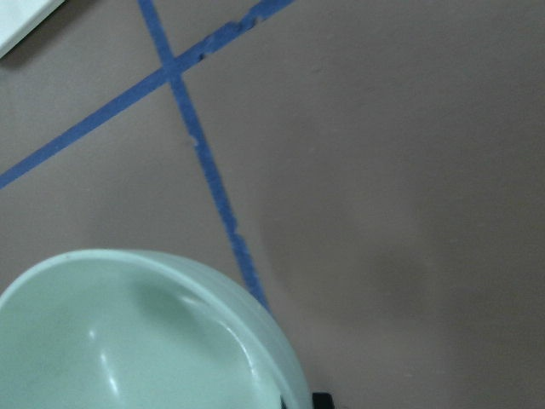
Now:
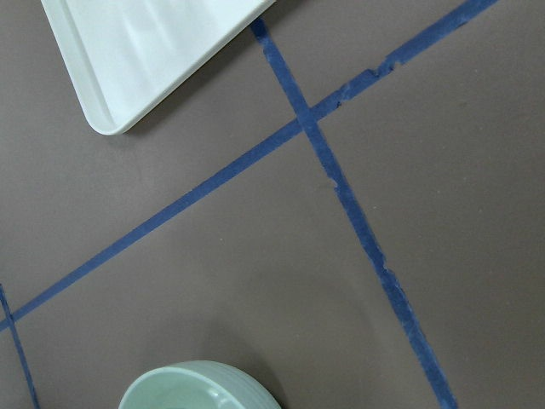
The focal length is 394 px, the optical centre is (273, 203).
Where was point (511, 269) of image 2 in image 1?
[342, 243]
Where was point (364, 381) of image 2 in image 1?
hidden
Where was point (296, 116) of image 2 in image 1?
[162, 65]
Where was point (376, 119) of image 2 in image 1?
[236, 78]
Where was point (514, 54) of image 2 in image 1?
[367, 23]
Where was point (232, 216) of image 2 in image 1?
[99, 166]
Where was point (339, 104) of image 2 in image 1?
[202, 57]
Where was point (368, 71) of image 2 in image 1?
[231, 23]
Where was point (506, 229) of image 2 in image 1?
[342, 204]
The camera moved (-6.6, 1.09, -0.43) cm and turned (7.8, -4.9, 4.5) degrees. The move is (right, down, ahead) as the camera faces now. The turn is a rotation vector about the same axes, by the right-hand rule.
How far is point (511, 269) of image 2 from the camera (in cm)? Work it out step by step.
Match in image 1: (342, 243)
Lens distortion: small
Corrected for the turn = (342, 243) rotated by (-7.8, 4.9, -4.5) degrees = (385, 292)
Parallax in x = 385 - 511 = -126 px
Pixels from centre = 385 - 273 = 112 px
Depth = (focal length × move right - pixels from centre × move ahead) / parallax = (394 × (-6.6) - 112 × (-0.43)) / (-126) = (-2600.4 - (-48.16)) / (-126) = -2552.24 / (-126) = 20.3 cm
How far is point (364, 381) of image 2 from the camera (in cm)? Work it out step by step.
Match in image 1: hidden, so can't triangulate
Depth ≈ 24.1 cm
